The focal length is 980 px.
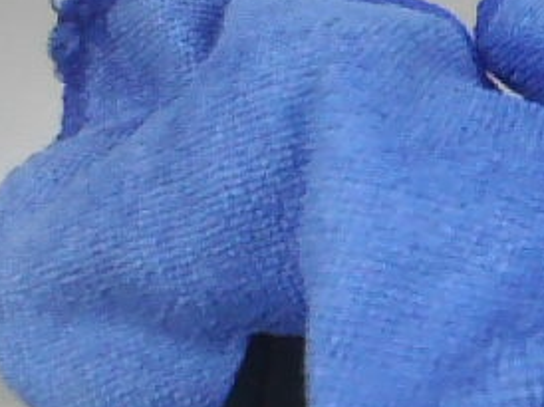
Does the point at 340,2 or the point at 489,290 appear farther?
the point at 340,2

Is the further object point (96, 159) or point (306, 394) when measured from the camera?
point (96, 159)

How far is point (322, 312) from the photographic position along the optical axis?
0.339ft

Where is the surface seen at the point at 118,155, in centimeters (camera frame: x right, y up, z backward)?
(-1.8, 0.6, -11.8)

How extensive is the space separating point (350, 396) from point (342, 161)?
2.7 cm

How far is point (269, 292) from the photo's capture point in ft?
0.384

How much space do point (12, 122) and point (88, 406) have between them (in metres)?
1.090

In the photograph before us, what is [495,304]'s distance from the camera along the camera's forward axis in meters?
0.101

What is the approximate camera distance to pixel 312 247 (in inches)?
4.32

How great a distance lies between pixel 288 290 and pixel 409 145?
0.022 m

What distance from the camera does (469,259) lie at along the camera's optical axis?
105 mm

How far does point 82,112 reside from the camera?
0.144m

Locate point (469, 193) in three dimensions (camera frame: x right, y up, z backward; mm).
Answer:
(22, 1, -109)

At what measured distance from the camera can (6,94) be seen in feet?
3.845

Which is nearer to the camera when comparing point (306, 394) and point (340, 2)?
point (306, 394)

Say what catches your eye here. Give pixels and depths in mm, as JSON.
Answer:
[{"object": "cloth", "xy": [417, 219], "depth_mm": 107}]

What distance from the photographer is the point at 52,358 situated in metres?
0.114

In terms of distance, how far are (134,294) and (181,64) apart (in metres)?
0.037
